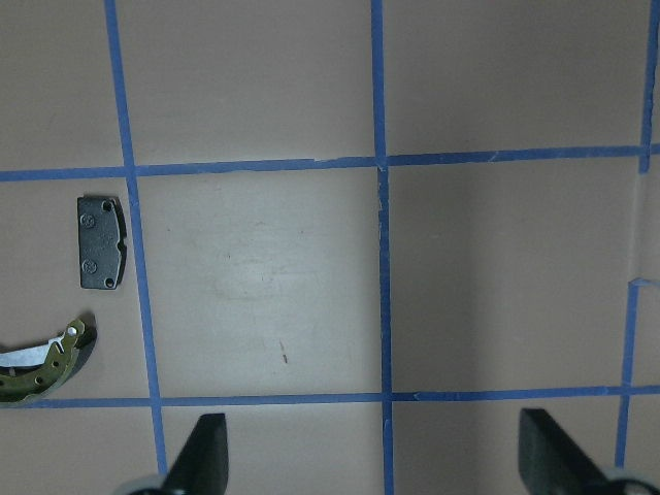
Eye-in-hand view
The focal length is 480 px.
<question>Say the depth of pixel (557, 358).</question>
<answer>Estimated at 48.0 cm.</answer>
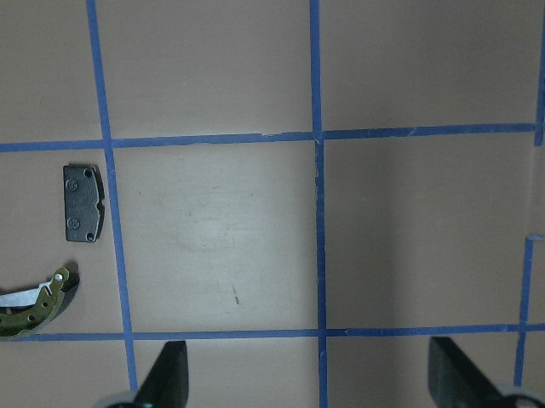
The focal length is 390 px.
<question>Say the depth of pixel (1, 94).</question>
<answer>Estimated at 44.7 cm.</answer>
